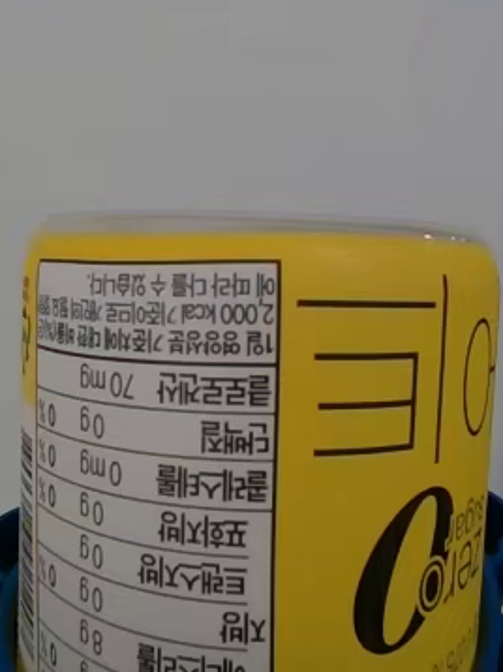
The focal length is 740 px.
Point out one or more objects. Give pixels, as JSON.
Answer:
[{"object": "PET bottle", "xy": [276, 534]}]

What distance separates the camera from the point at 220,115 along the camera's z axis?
12.69 inches

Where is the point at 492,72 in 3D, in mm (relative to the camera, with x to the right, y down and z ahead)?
(151, -164, 443)

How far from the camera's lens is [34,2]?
25.6 centimetres

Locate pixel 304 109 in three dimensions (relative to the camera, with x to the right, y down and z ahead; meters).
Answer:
(0.026, -0.112, 0.355)

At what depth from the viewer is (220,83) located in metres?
0.32

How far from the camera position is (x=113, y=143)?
291 mm

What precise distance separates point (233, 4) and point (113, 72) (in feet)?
0.23

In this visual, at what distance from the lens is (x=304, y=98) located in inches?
13.90

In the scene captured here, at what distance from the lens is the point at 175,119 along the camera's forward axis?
307 millimetres

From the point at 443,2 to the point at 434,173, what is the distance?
98 millimetres

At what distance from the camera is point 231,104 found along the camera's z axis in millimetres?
325

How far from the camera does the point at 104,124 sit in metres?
0.29

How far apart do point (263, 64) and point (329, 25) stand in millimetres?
48
